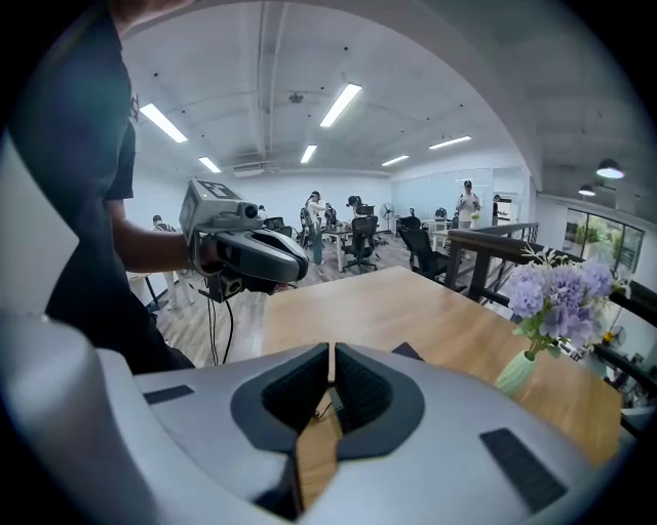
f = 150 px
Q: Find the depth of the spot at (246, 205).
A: 7.4 inches
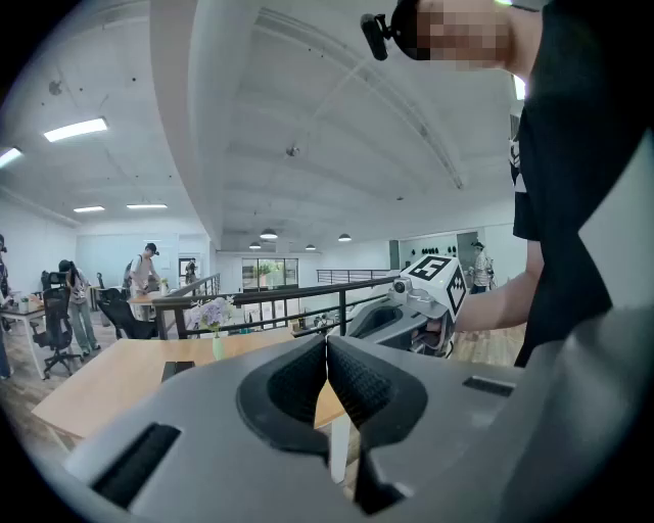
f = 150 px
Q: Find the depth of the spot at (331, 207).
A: 207.9 inches
